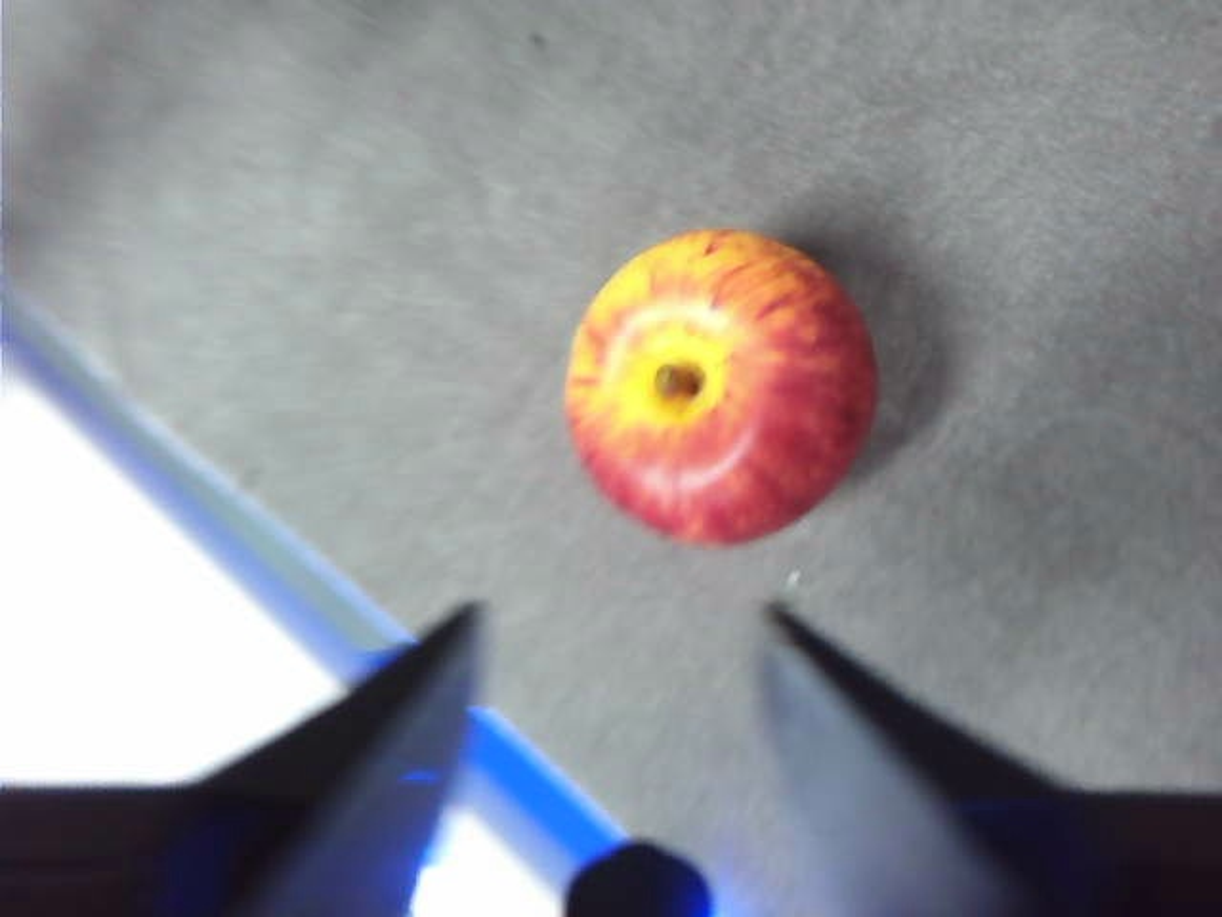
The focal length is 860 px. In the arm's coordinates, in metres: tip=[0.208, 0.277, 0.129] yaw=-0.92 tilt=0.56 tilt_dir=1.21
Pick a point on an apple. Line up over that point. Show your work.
Apple: at (722, 381)
Going straight down, the gripper lands at: (756, 583)
Gap right in the picture ≈ 0.004 m
Gap up in the picture ≈ 0.047 m
Picture right, in the arm's axes = (cos(yaw), sin(yaw)) = (cos(-0.92), sin(-0.92)) = (0.606, -0.796)
Picture up, in the arm's axes = (-sin(yaw), cos(yaw)) = (0.796, 0.606)
Move = gap right × picture right + gap up × picture up = 0.004 × (0.606, -0.796) + 0.047 × (0.796, 0.606) = (0.040, 0.025) m
Goal = tip + move = (0.208, 0.277) + (0.040, 0.025) = (0.248, 0.302) m
Length of the move = √(0.040² + 0.025²) = 0.047 m
Lined up already (within 0.02 m)? 0.047 ≥ 0.02, so no
